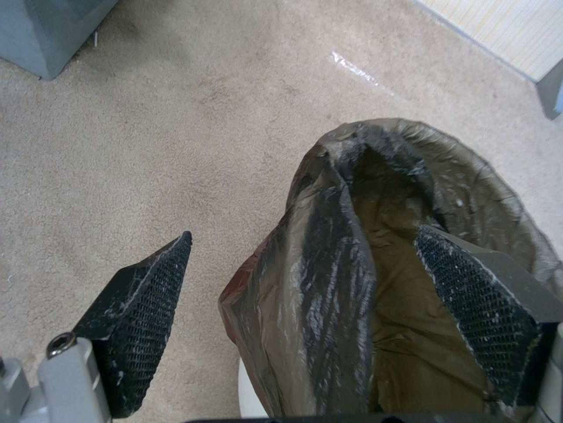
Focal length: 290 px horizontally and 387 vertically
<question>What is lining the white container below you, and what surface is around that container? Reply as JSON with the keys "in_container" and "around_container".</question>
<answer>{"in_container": "dark plastic bag", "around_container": "beige carpet"}</answer>
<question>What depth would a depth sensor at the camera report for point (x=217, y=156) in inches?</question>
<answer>18.3 inches.</answer>
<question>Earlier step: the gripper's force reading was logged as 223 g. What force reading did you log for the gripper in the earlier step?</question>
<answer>223 g</answer>
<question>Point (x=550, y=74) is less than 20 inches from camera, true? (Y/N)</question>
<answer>N.</answer>
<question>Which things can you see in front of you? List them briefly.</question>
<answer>Gripper fingers, bin with dark liner, carpet, grey object</answer>
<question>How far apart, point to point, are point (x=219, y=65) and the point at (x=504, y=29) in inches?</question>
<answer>40.3 inches.</answer>
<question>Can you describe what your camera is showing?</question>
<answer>Two black, textured gripper fingers are held open above a white bin with a dark plastic liner, on a beige carpeted floor.</answer>
